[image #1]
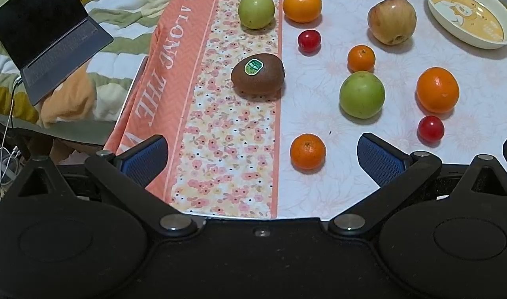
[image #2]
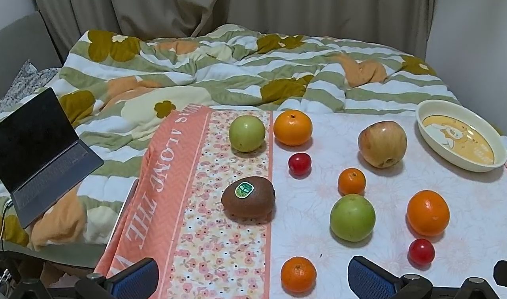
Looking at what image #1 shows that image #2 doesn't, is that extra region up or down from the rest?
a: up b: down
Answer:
b
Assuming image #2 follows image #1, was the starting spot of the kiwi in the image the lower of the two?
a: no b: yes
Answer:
a
